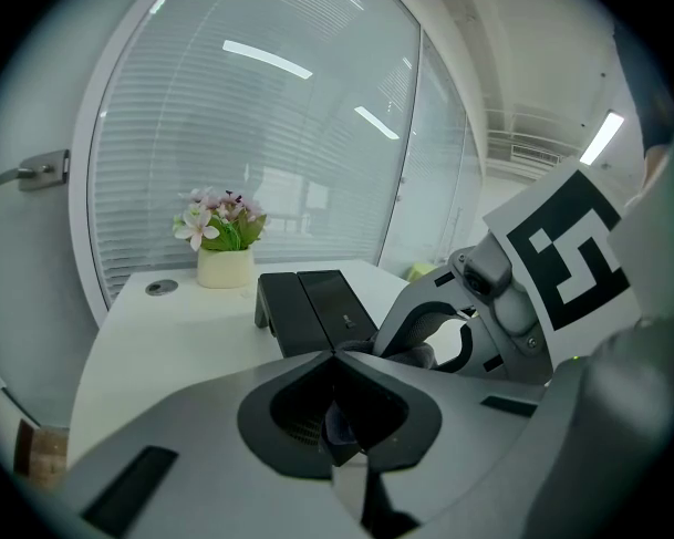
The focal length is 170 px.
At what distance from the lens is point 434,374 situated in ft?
0.20

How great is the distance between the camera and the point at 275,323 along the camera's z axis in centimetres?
14.3

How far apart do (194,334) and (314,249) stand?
0.46 meters

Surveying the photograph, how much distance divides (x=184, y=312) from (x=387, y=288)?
19.38 inches

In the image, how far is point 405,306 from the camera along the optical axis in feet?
0.45

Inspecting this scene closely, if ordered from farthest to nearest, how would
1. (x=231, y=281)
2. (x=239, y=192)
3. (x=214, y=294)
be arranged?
(x=239, y=192)
(x=231, y=281)
(x=214, y=294)

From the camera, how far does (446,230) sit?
1.48m

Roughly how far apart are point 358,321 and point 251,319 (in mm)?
170

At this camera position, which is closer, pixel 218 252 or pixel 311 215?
pixel 218 252

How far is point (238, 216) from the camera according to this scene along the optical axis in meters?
0.30

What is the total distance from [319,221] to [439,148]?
1.06m

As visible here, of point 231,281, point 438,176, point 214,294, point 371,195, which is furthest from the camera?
point 438,176

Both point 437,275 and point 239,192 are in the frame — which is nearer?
point 437,275

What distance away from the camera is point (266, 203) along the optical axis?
0.43m

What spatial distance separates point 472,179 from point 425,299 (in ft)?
8.48

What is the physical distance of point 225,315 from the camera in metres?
0.23

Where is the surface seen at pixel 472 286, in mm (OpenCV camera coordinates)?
(84, 10, 89)

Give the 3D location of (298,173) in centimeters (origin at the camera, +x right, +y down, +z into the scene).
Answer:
(-11.3, -28.6, 45.0)

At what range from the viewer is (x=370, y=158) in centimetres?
58.7

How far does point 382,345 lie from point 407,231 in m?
0.94

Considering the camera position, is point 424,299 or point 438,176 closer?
point 424,299

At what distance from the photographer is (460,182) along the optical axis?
1.39m

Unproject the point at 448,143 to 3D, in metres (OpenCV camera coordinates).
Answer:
(0.856, -0.958, 0.968)
